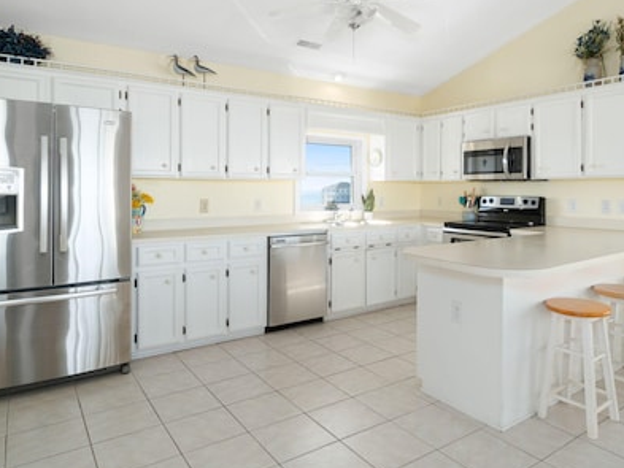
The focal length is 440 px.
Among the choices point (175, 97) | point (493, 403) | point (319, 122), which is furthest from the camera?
point (319, 122)

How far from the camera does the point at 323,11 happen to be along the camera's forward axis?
373 cm

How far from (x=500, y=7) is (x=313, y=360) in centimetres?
373

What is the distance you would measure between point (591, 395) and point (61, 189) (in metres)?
3.47

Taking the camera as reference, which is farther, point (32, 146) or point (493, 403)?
point (32, 146)

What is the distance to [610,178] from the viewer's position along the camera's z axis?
379cm

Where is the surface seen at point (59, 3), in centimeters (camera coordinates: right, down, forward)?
(-190, -176, 337)

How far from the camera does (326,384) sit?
319 cm

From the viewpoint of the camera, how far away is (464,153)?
16.2 feet

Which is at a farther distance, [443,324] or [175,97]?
[175,97]

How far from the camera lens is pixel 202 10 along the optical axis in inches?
143

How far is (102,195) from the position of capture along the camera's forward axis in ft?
10.7

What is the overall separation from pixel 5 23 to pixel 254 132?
2.09 m

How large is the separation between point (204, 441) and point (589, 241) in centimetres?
291

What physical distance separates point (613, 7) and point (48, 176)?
16.0 feet

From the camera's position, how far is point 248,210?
4684mm

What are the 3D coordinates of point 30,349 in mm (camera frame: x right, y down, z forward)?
(-1809, 733, 3132)

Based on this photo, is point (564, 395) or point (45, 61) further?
point (45, 61)

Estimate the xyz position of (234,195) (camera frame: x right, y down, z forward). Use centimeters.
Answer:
(-77, -41, 458)

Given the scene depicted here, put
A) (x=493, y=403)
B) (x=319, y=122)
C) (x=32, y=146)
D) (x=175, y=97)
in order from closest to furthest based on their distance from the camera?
(x=493, y=403)
(x=32, y=146)
(x=175, y=97)
(x=319, y=122)

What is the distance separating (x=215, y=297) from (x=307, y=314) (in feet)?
3.13

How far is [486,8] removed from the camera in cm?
402

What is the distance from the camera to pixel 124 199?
11.0ft
